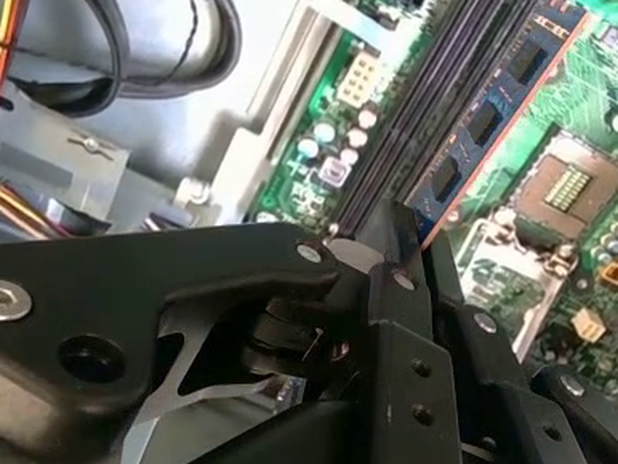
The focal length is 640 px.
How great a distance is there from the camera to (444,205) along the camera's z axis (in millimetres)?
148

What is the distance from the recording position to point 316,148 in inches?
10.60

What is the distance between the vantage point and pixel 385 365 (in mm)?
86

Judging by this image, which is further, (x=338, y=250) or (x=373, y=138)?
(x=373, y=138)

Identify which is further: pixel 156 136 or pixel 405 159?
pixel 156 136

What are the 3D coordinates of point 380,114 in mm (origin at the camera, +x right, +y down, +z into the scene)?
(30, -48, 261)

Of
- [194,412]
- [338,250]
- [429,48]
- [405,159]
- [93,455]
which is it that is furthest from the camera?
[194,412]

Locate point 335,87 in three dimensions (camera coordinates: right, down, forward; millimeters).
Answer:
(11, -59, 264)

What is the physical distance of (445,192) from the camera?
151 millimetres

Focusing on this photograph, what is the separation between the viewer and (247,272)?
0.097 meters

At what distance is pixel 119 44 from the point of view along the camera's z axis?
0.807 ft

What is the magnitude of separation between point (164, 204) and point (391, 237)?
0.170m

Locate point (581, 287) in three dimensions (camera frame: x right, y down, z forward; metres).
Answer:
(0.133, 0.027, 0.295)

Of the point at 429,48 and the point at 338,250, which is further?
the point at 429,48

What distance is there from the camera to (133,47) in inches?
11.02

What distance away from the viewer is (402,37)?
24.9cm

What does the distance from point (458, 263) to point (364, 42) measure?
0.347 feet

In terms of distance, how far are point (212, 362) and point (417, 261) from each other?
49 mm

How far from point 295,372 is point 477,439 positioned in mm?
35

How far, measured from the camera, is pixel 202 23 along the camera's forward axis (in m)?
0.273

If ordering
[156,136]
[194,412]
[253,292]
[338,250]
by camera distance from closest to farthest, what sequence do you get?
[253,292] < [338,250] < [156,136] < [194,412]

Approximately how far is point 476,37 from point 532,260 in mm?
106

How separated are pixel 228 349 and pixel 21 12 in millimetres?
160
